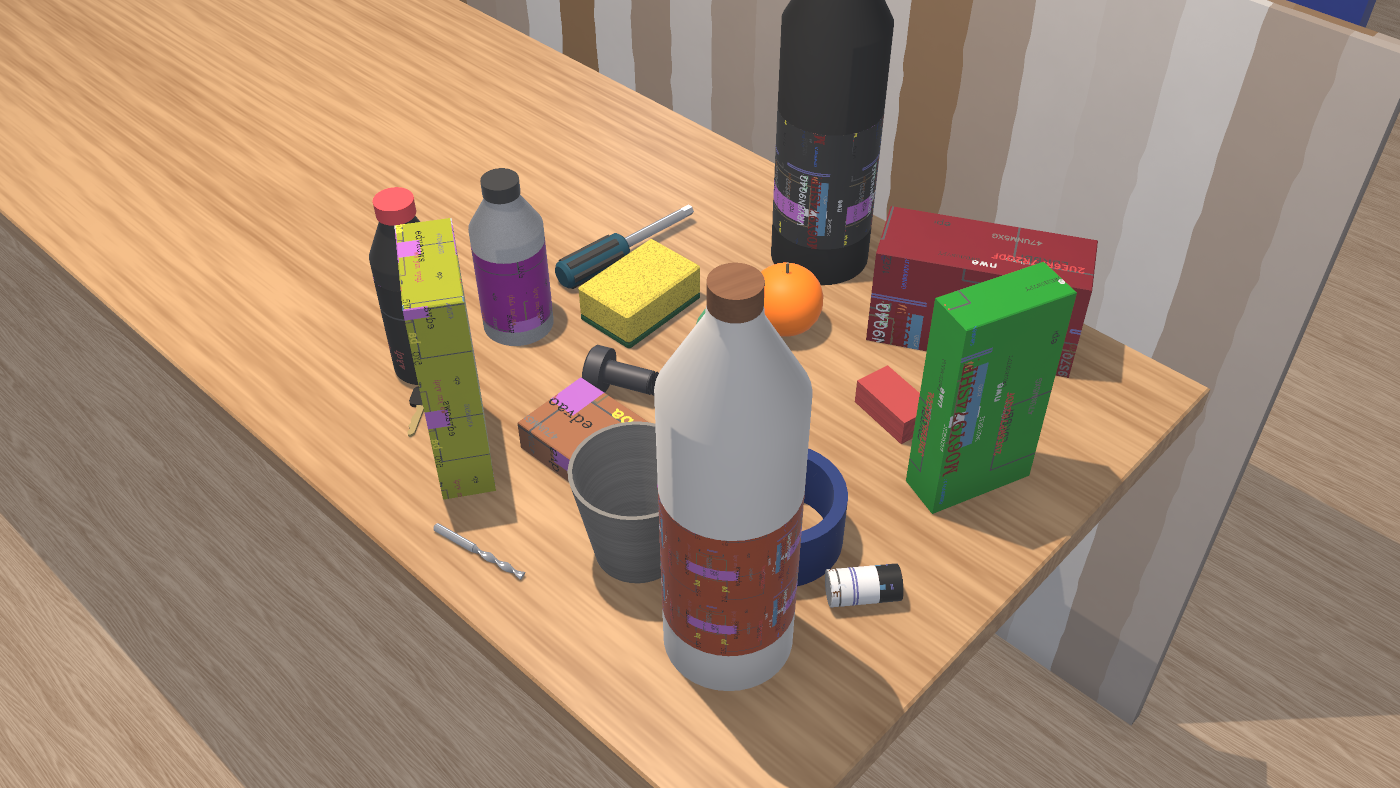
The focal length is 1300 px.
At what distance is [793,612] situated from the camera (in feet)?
2.771

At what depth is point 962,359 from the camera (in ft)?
2.800

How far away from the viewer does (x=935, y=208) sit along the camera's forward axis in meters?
1.409

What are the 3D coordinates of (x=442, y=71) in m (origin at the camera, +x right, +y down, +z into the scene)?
(-0.279, -0.349, 1.411)

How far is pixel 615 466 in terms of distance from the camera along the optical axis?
3.044 ft

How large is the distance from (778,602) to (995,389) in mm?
220

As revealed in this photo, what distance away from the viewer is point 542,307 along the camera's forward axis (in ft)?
3.553

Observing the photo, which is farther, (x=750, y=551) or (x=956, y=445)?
(x=956, y=445)

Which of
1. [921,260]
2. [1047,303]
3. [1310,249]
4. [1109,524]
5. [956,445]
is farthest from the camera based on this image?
[1109,524]

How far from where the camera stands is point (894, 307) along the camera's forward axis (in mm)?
1066

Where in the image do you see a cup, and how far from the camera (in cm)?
[620,489], 94.1 cm

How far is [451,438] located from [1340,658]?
4.321ft

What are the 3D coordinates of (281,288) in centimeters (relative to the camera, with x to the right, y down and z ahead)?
(-36.9, -9.3, 115.0)

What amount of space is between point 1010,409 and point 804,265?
11.20 inches

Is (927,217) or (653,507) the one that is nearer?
(653,507)

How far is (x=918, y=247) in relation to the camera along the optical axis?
40.87 inches

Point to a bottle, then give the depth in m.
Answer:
[510, 262], 1.034 m

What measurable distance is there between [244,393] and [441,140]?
38.0 cm

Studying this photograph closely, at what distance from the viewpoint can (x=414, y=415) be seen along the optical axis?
1.033 metres
